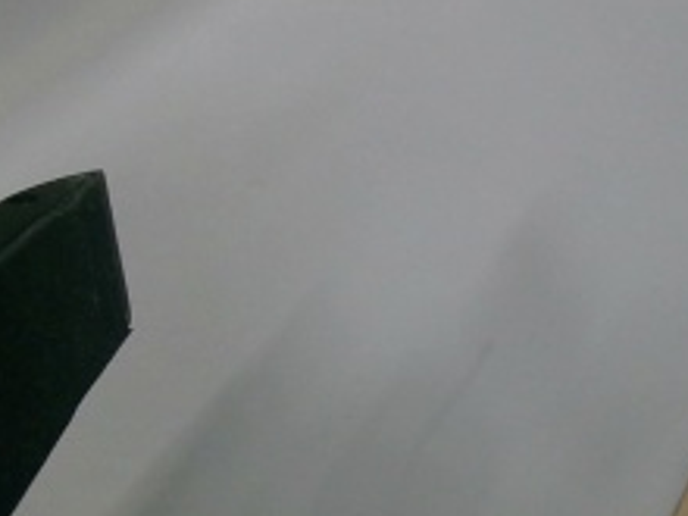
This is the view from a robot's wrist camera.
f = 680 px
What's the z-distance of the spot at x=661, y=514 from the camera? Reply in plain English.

The depth at the spot at x=661, y=514 is 12.3 centimeters.

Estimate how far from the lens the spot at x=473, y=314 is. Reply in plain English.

From the lens, the spot at x=473, y=314 is about 14.2 centimeters away.

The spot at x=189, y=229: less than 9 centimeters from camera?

no

